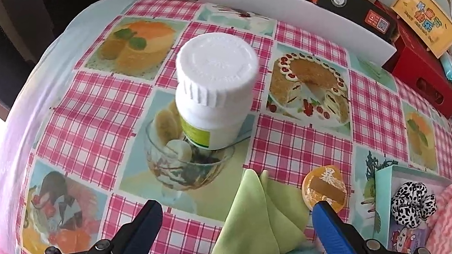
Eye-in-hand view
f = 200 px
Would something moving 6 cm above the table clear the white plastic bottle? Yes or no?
no
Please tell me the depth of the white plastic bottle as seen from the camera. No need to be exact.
11 cm
